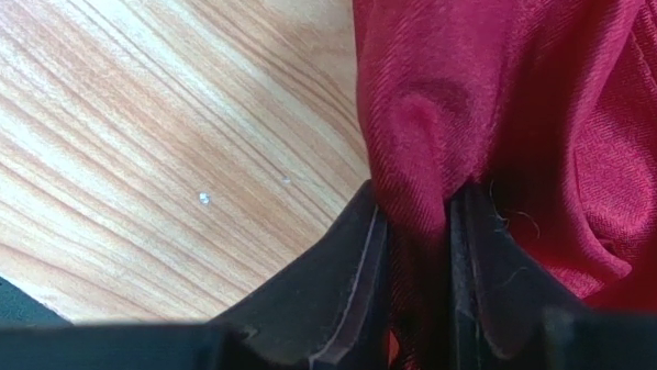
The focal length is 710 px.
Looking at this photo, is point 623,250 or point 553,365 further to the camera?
point 623,250

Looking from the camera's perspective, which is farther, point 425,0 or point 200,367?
point 425,0

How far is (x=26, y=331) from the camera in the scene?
0.123ft

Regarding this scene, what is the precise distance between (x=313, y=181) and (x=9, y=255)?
61 mm

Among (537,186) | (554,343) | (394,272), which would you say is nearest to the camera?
(554,343)

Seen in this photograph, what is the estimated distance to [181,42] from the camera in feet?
0.448

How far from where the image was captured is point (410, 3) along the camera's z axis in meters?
0.124

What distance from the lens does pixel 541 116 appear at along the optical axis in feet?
0.466

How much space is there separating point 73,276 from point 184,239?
0.023 metres

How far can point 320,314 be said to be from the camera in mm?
84

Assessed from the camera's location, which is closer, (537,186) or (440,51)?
(440,51)

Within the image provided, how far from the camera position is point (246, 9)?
0.136 m

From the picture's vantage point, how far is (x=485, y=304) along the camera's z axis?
8.4cm

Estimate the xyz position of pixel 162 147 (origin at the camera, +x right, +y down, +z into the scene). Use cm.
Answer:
(-3.2, -0.8, 14.4)

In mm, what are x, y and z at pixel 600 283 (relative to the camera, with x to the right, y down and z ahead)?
(64, 23, 162)

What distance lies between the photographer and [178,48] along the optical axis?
13.7 cm

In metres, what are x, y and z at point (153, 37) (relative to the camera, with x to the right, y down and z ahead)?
(-0.032, -0.028, 0.136)

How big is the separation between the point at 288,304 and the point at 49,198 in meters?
0.077

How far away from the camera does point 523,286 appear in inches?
3.54

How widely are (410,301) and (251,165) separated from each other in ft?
0.154

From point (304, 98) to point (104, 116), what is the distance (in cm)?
3.8

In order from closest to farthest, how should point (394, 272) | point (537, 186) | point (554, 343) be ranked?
1. point (554, 343)
2. point (394, 272)
3. point (537, 186)
